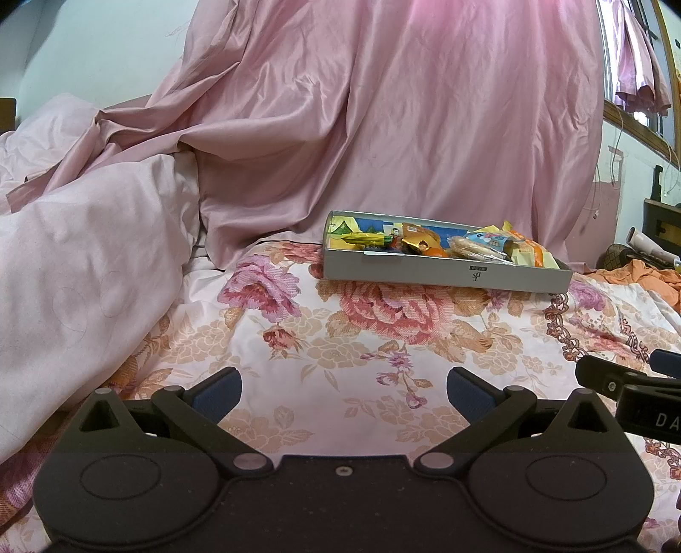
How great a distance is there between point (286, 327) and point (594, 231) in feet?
3.372

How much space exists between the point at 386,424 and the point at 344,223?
0.397 m

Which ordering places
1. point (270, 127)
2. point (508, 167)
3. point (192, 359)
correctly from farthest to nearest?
point (508, 167) → point (270, 127) → point (192, 359)

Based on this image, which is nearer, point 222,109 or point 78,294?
point 78,294

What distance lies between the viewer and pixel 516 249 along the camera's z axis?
14.80 inches

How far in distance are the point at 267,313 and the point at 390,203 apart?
1.282ft

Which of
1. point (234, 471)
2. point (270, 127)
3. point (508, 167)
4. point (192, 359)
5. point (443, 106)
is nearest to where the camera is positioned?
point (234, 471)

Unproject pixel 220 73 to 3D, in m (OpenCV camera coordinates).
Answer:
(-0.213, -0.379, 0.422)

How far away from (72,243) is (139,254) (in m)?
0.081

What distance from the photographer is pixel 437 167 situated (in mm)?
604

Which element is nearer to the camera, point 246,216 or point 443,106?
point 246,216

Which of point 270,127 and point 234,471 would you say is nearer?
point 234,471

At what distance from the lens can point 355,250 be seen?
34.4 cm

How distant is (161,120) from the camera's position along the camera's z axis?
39.5 cm

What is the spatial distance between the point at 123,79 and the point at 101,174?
673mm

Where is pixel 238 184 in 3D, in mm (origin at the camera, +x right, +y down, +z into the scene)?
(-165, -172, 463)

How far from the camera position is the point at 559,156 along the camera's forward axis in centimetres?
62.3

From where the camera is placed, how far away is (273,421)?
23.0 centimetres

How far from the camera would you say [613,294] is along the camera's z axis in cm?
50.9

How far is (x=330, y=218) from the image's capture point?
1.817 ft

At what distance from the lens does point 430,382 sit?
300 millimetres

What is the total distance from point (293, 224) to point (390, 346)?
296 millimetres

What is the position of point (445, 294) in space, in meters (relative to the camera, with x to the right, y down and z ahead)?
(0.129, 0.002, 0.392)
